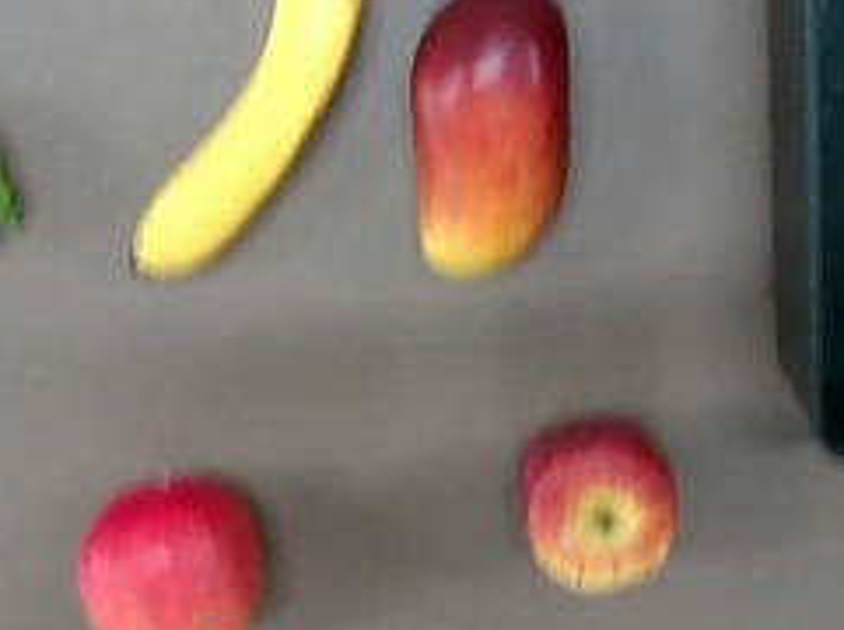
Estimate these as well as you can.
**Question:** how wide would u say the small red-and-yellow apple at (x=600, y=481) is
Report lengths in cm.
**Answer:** ~6.0 cm.

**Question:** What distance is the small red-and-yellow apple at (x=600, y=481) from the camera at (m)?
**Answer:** ~0.540 m.

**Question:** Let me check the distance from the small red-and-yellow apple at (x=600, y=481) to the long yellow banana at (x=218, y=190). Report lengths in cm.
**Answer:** ~19.2 cm.

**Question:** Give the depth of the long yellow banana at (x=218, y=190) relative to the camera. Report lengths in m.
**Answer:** ~0.549 m.

